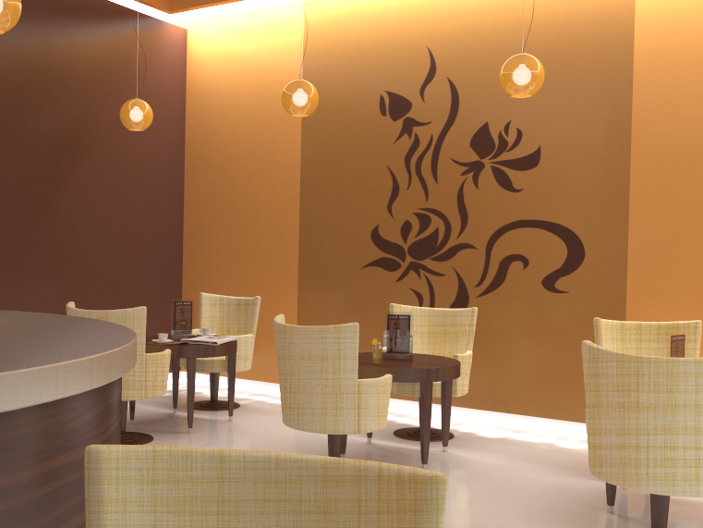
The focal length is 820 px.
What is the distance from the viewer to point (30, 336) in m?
2.84

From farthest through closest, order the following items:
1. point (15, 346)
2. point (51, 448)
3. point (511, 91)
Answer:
point (511, 91), point (15, 346), point (51, 448)

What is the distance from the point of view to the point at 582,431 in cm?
678

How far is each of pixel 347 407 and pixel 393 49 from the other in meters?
3.92

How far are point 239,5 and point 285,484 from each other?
7196 mm

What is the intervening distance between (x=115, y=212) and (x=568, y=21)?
14.7 feet

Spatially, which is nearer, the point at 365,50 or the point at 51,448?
the point at 51,448

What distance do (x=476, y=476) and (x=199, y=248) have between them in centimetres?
445

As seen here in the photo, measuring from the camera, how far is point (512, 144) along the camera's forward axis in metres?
6.96

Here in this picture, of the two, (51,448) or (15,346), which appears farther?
(15,346)

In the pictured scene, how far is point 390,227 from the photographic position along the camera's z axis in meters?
7.55

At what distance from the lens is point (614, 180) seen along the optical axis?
6542 mm

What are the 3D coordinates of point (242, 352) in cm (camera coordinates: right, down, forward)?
(-97, 79, 722)

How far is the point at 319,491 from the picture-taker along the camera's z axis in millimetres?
1701

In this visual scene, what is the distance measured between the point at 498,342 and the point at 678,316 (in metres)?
1.44

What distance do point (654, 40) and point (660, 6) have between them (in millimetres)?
257

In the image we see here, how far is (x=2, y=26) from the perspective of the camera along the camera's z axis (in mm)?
4035

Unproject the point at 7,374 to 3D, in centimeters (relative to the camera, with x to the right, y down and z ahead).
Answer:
(-86, 28, 201)

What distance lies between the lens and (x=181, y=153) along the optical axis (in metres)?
8.77

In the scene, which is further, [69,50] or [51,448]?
[69,50]

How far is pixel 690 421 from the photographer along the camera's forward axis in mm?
3737

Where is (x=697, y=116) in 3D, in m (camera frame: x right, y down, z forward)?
(2.58, -1.10, 6.24)

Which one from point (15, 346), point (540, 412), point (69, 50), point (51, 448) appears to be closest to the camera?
point (51, 448)
